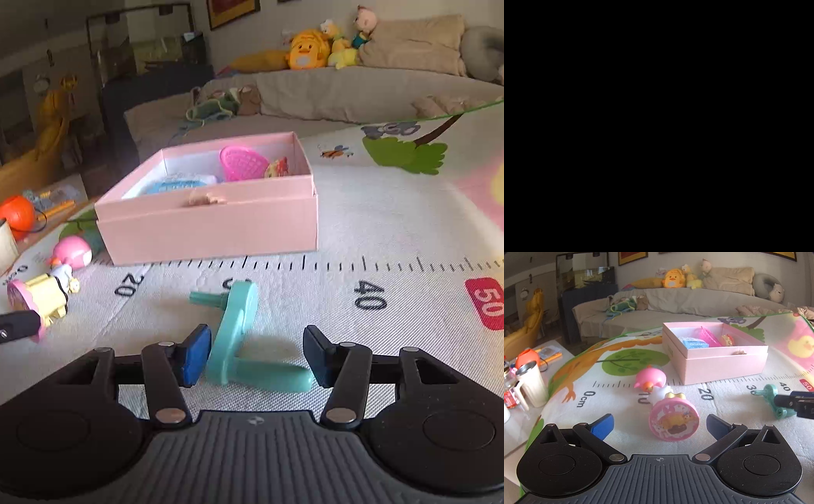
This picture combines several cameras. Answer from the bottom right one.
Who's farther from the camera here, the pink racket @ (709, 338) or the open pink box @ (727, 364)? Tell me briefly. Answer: The pink racket, I'd say.
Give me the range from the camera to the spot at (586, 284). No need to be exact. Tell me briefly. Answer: It's about 183 cm away.
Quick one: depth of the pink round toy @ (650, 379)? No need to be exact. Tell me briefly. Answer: I'd say 22 cm.
